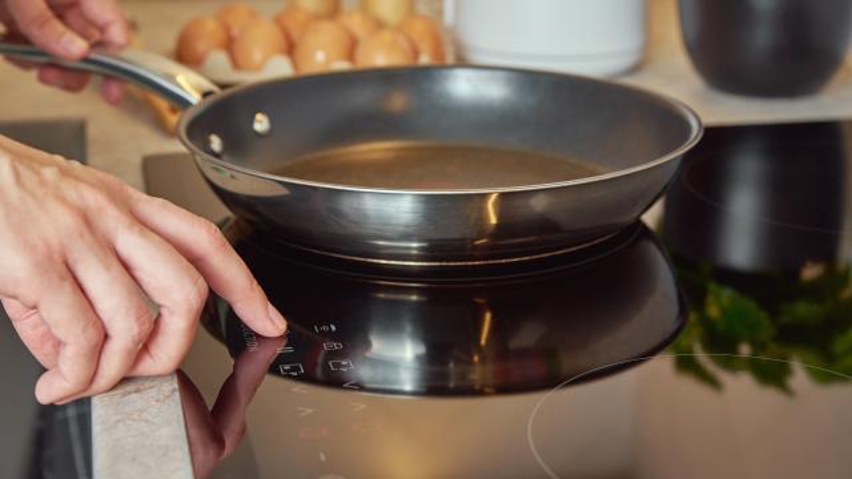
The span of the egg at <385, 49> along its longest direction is 0.05 meters.
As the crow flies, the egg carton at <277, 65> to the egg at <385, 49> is 0.09 meters.
